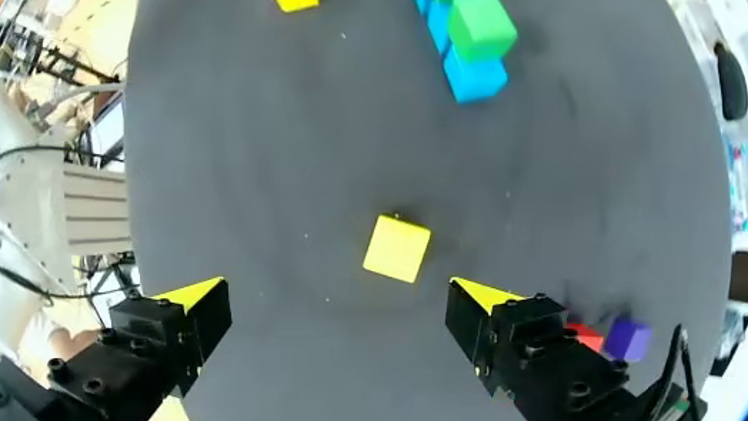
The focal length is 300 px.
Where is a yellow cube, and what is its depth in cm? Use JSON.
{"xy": [398, 244], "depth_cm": 15.8}
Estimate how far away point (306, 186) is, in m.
0.20
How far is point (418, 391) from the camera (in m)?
0.17
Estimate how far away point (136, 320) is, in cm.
5.8
